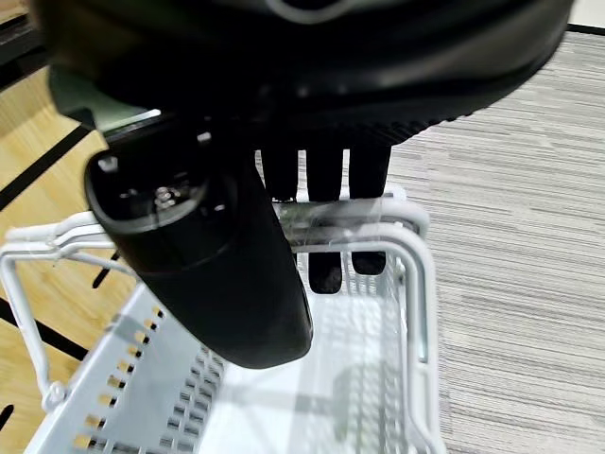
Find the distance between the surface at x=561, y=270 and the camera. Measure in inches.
28.7 inches
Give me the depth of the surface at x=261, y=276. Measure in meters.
0.071 meters
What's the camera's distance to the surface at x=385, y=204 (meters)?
0.101 meters
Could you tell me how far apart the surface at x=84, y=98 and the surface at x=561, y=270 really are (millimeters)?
988 millimeters
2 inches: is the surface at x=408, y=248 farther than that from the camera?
yes
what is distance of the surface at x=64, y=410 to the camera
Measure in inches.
7.6 inches
